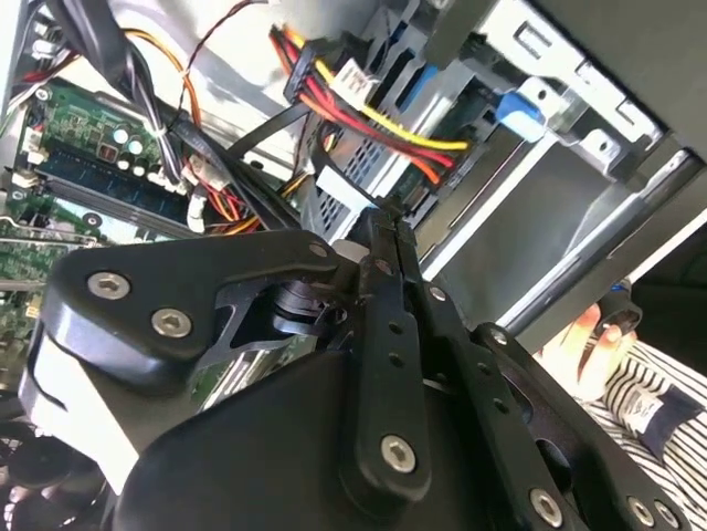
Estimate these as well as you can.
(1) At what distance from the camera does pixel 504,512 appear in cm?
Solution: The image puts pixel 504,512 at a depth of 6.4 cm.
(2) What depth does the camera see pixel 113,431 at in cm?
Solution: The image puts pixel 113,431 at a depth of 6.4 cm.
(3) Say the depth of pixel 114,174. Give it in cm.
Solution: Relative to the camera, pixel 114,174 sits at a depth of 26.9 cm.
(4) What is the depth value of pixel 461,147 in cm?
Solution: The distance from the camera to pixel 461,147 is 14.9 cm.
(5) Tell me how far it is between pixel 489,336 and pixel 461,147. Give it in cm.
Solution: Pixel 489,336 and pixel 461,147 are 6.7 cm apart.
